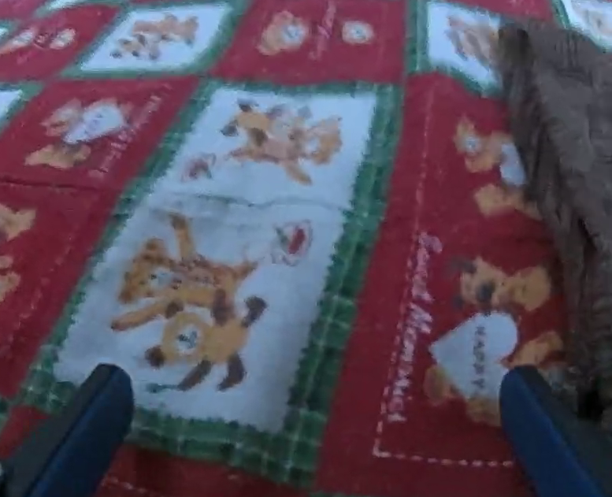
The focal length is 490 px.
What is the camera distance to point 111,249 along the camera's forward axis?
0.496ft

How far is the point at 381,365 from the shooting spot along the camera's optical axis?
12.2cm

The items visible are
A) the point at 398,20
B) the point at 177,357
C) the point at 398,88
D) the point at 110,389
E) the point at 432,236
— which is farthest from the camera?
the point at 398,20

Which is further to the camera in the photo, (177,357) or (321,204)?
(321,204)

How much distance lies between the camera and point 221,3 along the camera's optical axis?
0.27m

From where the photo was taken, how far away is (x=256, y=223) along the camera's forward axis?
0.15 metres

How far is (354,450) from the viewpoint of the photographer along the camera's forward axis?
0.358 ft

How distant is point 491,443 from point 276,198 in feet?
0.33

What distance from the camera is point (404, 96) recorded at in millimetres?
195

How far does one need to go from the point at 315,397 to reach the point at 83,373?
0.07m

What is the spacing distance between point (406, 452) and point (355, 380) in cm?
2.3

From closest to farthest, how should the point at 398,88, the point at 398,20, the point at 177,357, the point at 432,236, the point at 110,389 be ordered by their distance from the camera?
1. the point at 110,389
2. the point at 177,357
3. the point at 432,236
4. the point at 398,88
5. the point at 398,20

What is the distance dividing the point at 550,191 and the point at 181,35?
21.0 cm

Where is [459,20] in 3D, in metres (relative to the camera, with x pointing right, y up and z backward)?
(0.087, 0.129, -0.241)

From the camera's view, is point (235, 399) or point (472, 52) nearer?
point (235, 399)

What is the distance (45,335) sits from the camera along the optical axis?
13.0 cm

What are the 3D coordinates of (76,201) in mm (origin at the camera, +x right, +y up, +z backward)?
(-87, 17, -167)

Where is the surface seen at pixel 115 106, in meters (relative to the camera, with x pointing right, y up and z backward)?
(-0.090, 0.066, -0.207)

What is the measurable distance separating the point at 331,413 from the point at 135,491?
0.174 feet

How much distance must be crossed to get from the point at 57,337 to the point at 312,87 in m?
0.15

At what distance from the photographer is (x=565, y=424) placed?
81 millimetres

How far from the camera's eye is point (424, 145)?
0.17 meters

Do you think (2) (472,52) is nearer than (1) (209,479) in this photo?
No
